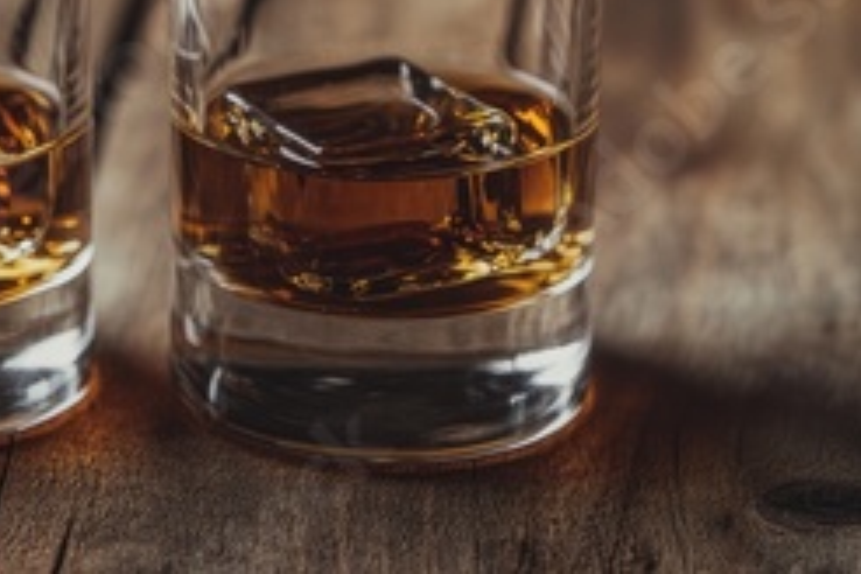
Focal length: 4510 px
**Question:** How long is it, the ice cube at (362, 117) (metres)? A rough figure will do. Return JSON.
**Answer:** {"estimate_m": 0.05}

